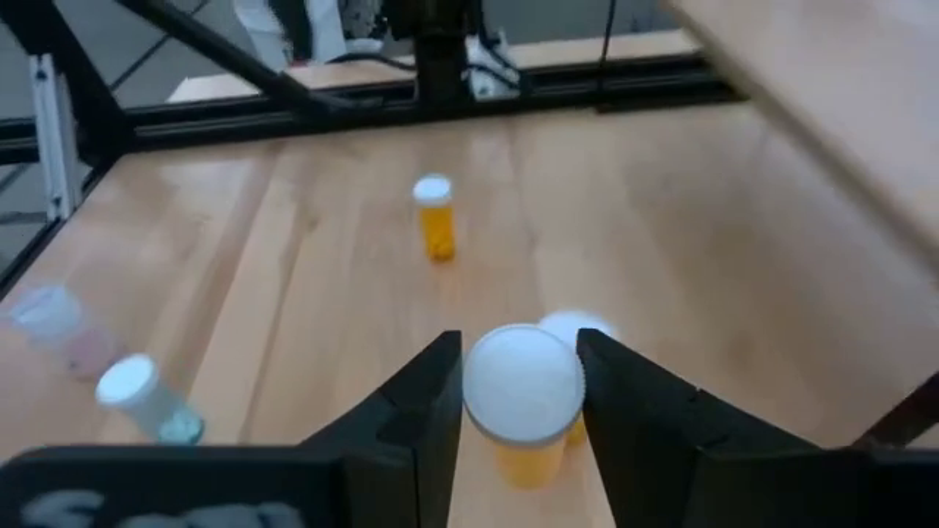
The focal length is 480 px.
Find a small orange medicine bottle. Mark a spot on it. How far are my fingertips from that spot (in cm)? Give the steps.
Where the fingertips would meet: pixel (517, 347), depth ≈ 10.9 cm
Small orange medicine bottle: pixel (432, 188), depth ≈ 33.0 cm
Forward = object depth - fingertip depth = 33.0 - 10.9 = 22.1 cm
Right of the fingertips ≈ -3.8 cm
Down from the fingertips ≈ -7.3 cm
Total distance = √(forward² + right² + down²) = √(22.1² + (-3.8)² + (-7.3)²) = 23.6 cm
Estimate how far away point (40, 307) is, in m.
0.28
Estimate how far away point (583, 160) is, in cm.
44.6
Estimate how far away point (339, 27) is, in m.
2.18
